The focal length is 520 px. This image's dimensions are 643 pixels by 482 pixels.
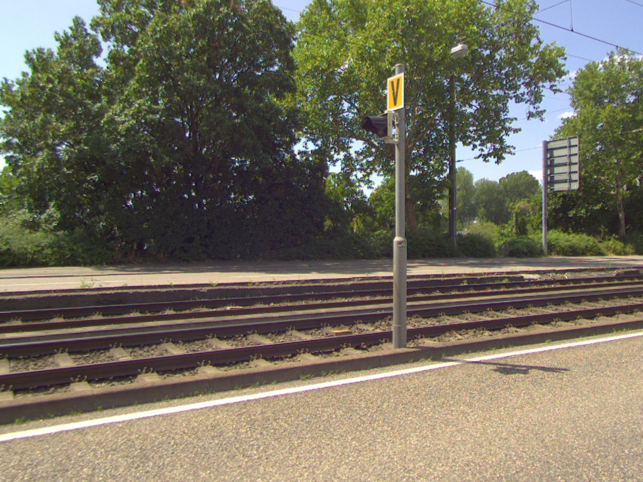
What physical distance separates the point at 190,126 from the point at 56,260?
8.06m

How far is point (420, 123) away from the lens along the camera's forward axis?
1222 inches

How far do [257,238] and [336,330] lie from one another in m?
16.5

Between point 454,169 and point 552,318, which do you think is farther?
point 454,169

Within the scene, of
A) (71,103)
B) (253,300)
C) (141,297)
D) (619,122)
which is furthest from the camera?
(619,122)

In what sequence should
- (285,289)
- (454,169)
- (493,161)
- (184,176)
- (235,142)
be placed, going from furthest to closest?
(454,169) > (493,161) > (184,176) > (235,142) > (285,289)

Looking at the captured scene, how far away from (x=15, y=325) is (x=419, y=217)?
37.6m

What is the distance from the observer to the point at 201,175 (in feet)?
74.3

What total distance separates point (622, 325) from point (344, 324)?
4.46 m

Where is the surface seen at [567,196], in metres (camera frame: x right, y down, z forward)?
(21.26, -3.74, 45.92)

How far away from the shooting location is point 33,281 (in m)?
14.1

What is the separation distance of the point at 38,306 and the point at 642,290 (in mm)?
14783

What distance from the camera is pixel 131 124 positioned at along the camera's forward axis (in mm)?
18781

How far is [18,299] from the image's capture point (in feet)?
31.6

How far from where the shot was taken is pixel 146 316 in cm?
1002

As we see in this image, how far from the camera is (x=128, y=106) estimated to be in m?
19.3

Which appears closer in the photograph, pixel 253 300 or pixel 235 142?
pixel 253 300

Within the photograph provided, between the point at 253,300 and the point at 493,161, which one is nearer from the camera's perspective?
the point at 253,300

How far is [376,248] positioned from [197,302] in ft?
60.4

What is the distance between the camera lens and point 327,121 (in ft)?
99.6

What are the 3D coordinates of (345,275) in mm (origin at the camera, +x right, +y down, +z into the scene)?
(717, 1032, 16213)

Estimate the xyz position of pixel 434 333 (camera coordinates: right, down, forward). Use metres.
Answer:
(1.72, 1.36, 8.14)

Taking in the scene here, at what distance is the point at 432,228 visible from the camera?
106ft
